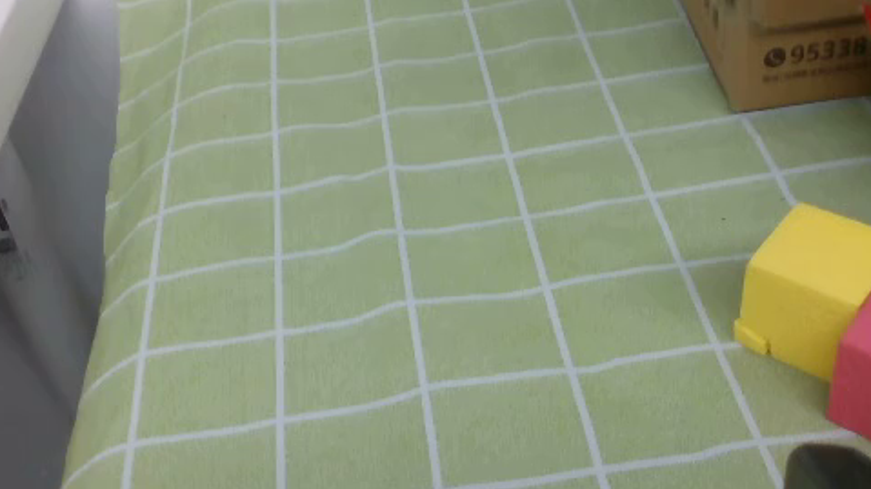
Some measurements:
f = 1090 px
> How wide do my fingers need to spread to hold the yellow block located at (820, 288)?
3.5 centimetres
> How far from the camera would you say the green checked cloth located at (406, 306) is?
40.0 centimetres
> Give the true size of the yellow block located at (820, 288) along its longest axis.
5.1 centimetres
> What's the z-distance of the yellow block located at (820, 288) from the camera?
33.4 centimetres
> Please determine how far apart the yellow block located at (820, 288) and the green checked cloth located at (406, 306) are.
14.4 centimetres
